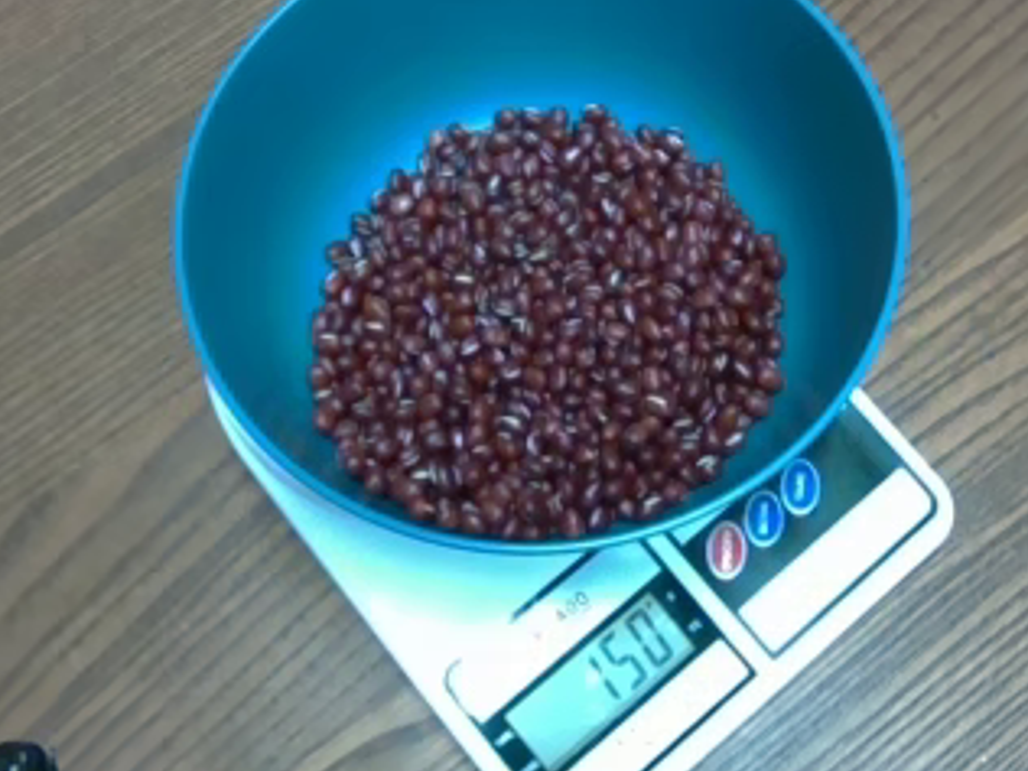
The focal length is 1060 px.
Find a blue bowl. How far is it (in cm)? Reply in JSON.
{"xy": [525, 4], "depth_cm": 28.7}
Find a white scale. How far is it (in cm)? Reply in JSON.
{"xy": [596, 658], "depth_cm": 29.2}
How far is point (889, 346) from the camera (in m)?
0.337
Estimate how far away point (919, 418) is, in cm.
32.9
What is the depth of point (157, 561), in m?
0.321
